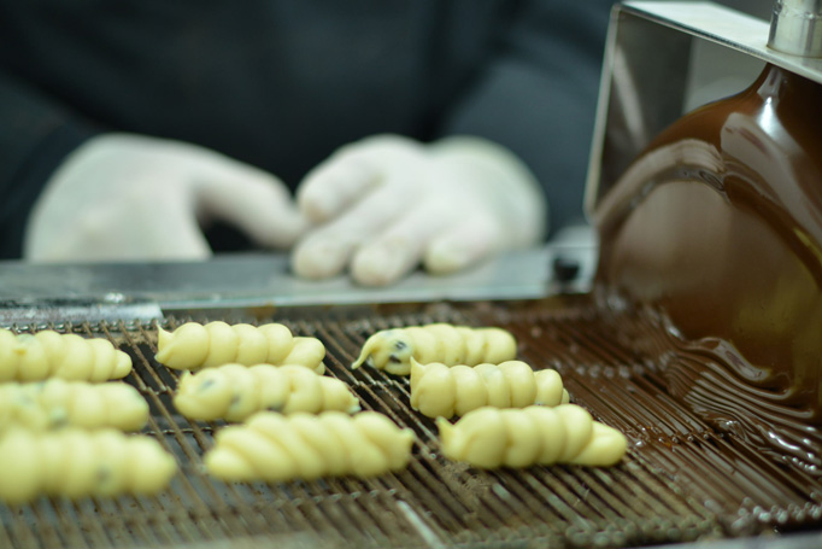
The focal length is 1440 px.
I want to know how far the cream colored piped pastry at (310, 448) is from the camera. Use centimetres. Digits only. 46
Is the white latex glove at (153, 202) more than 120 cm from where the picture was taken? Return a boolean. false
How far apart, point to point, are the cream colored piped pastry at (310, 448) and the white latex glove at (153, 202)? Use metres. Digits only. 0.34
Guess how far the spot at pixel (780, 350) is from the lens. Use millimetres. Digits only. 501
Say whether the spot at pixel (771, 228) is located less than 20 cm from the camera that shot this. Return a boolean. false
